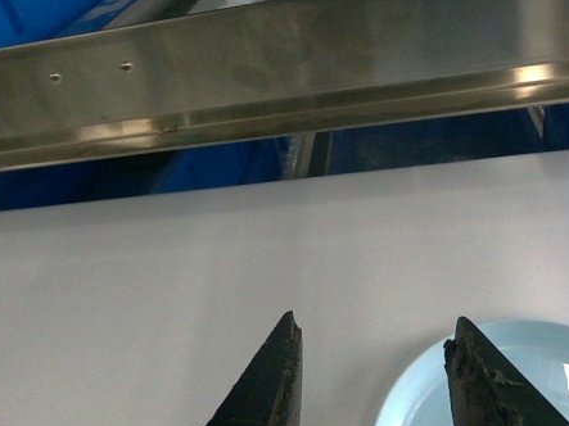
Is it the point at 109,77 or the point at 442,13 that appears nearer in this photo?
the point at 442,13

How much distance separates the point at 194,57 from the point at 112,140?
111mm

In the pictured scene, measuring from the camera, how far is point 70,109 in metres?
0.41

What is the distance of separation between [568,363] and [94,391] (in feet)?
1.05

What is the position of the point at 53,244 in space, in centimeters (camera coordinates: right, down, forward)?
(-21.8, 3.0, 50.6)

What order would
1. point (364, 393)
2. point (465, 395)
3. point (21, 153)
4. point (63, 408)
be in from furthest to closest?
point (21, 153), point (63, 408), point (364, 393), point (465, 395)

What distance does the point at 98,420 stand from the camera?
36.3cm

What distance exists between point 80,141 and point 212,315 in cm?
18.0

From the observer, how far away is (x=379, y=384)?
0.33 metres

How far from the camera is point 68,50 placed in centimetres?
37.6

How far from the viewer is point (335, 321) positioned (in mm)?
369

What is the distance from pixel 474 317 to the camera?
1.122ft

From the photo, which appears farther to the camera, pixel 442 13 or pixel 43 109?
pixel 43 109

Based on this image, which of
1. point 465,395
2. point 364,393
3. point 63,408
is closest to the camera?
point 465,395

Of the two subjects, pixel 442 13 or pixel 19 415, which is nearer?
pixel 442 13

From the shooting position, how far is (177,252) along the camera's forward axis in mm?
458

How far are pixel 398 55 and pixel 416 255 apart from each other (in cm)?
15.0

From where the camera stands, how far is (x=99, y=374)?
1.277 feet

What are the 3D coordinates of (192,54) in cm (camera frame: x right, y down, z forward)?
(-6.4, -11.2, 36.8)

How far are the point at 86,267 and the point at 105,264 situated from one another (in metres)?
0.02

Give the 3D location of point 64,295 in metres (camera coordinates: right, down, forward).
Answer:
(-0.186, 0.071, 0.453)

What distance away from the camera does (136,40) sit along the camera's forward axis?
36.6 cm

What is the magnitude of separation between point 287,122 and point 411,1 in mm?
128
